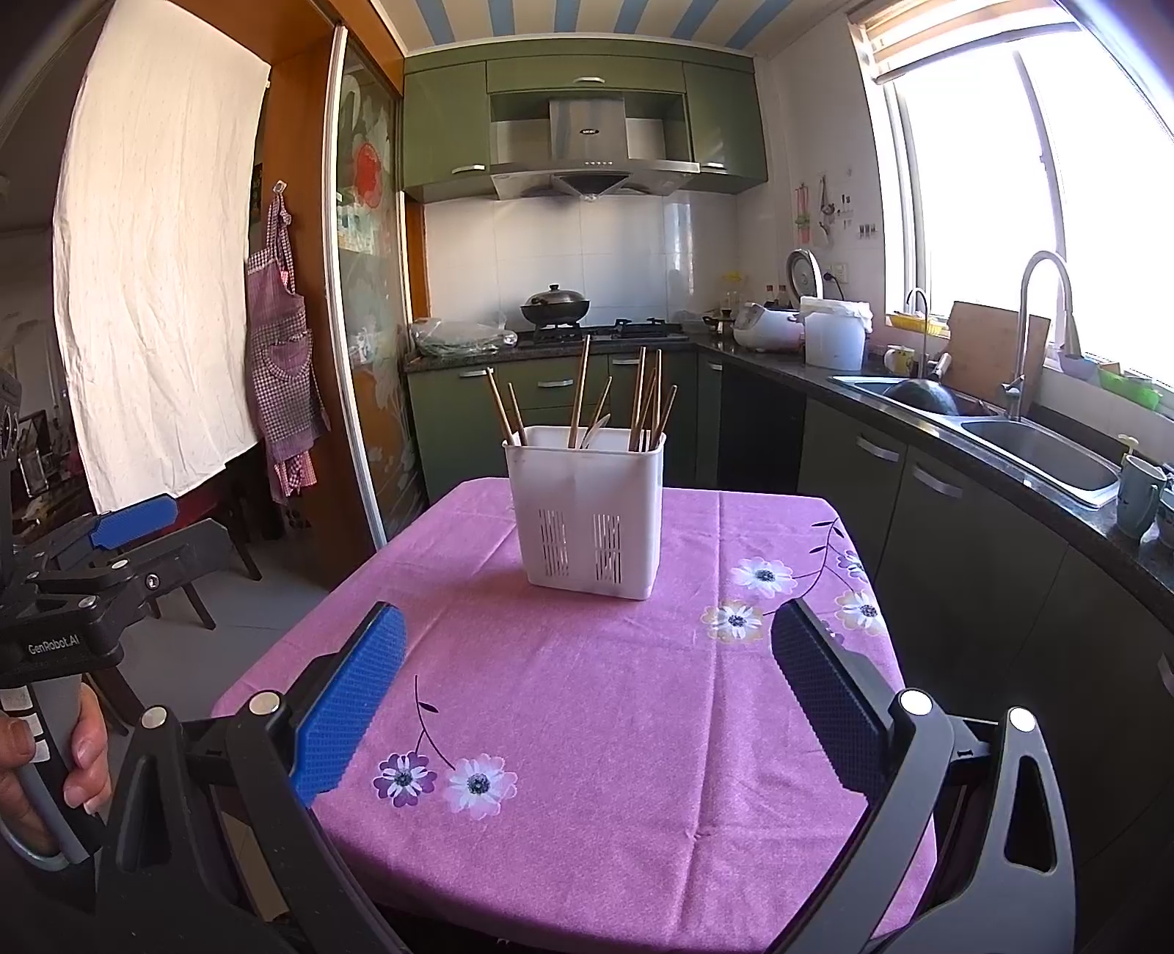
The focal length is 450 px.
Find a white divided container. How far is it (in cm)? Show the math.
Pixel: (585, 508)
Endpoints: (514, 508), (660, 515)
Apparent size = sqrt((660 - 514)**2 + (515 - 508)**2) = 146 px
Actual size ~ 13.8 cm
Depth = focal length * actual size / apparent size = 450 * 13.8 / 146 = 42.5 cm
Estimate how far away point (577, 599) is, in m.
0.445
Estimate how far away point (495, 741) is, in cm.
28.9
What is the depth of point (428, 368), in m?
1.806
